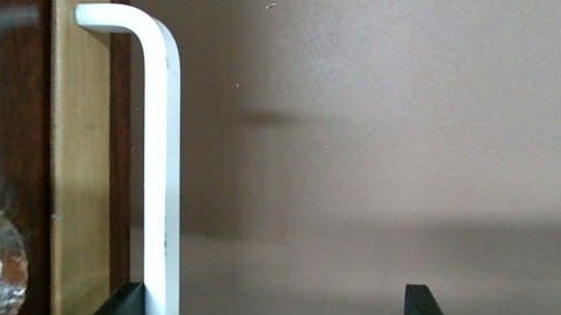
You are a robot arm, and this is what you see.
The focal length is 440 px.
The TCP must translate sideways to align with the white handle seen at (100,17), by 59 millimetres to the left.
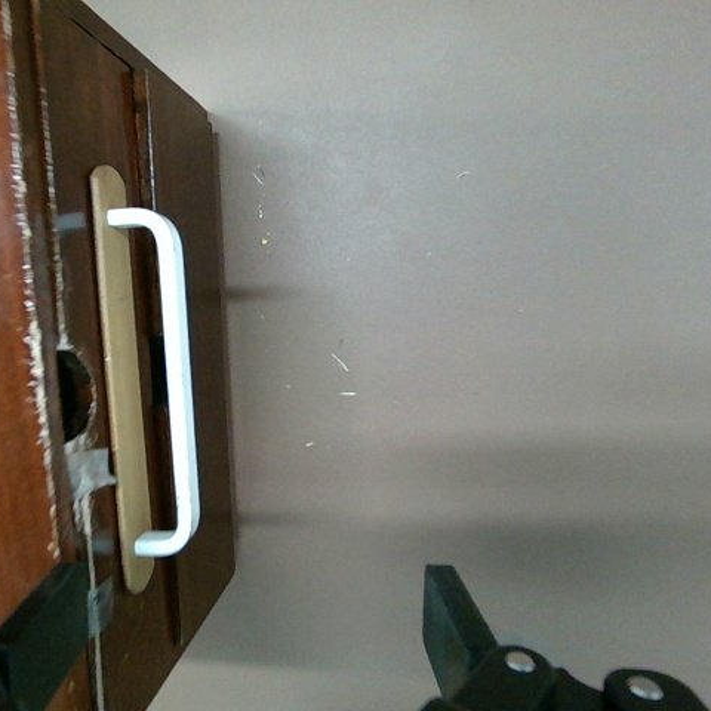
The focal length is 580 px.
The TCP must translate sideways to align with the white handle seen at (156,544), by 54 millimetres to the left.
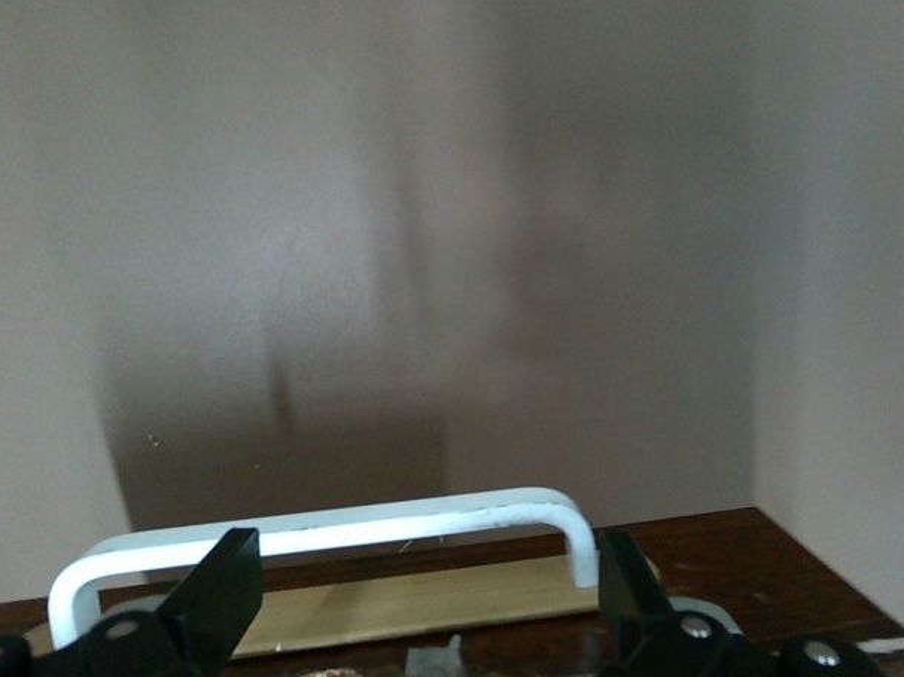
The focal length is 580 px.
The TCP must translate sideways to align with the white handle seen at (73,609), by 110 millimetres to the left.
